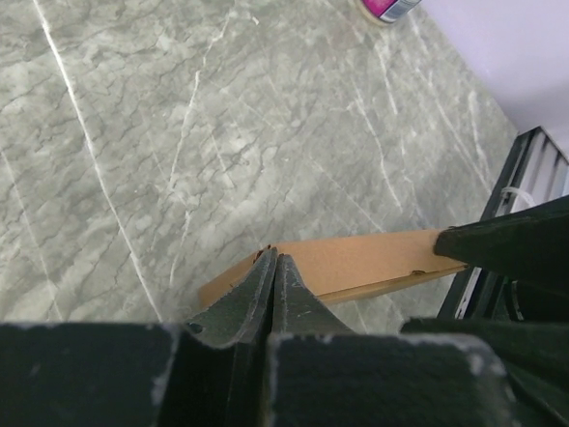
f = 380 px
<question>How far from the surface at (183, 96) is the surface at (221, 282)? Roughly is fine.</question>
<answer>roughly 13 cm</answer>
<question>Distance from camera to the surface at (544, 314): does it exceed 70 cm?</question>
<answer>nope</answer>
<question>Give me the range from the camera to the surface at (209, 45). Roughly is fine.</question>
<answer>roughly 28 cm</answer>
<question>What's the z-distance of the surface at (221, 282) from the camera? Roughly is fine.</question>
<answer>roughly 20 cm</answer>
